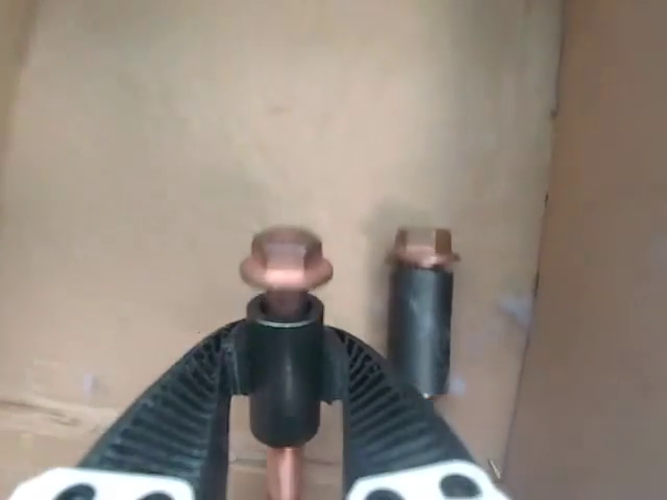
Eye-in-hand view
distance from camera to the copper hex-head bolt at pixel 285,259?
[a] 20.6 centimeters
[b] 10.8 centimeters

[b]

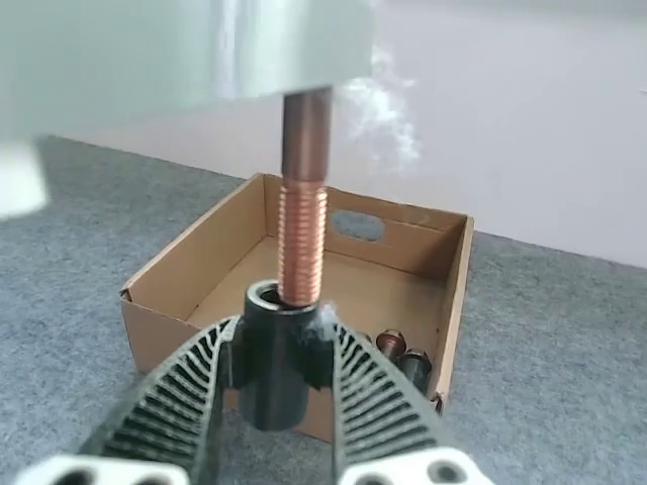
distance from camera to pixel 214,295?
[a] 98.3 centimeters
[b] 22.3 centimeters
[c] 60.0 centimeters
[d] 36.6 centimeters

[d]

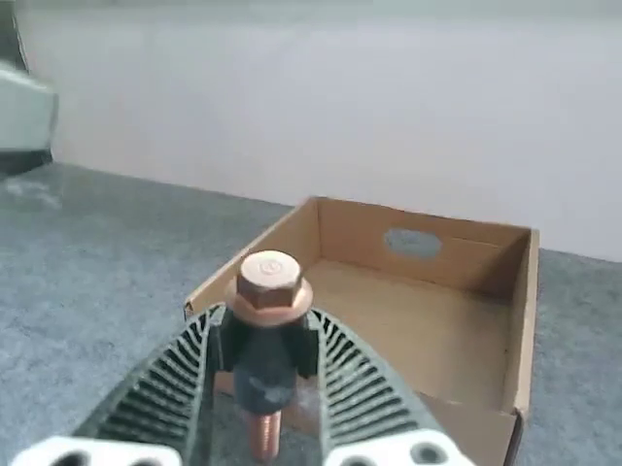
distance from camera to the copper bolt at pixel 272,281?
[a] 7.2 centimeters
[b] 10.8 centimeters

[b]

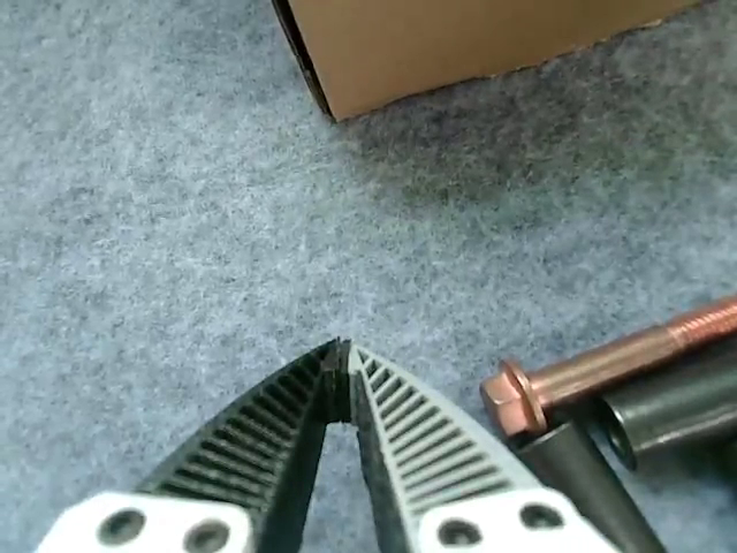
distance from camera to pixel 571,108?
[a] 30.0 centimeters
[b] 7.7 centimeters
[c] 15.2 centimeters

[c]

